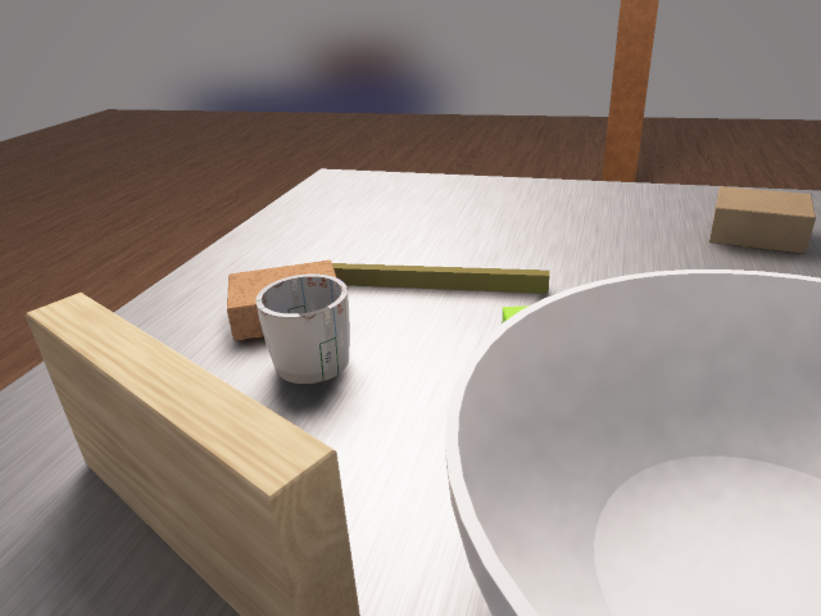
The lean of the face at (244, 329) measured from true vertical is 0 degrees.
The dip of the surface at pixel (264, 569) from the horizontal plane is 90 degrees.
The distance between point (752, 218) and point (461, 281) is 24.3 centimetres.
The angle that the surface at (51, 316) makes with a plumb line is 90 degrees.
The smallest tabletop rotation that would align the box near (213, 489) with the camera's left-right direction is 41 degrees.
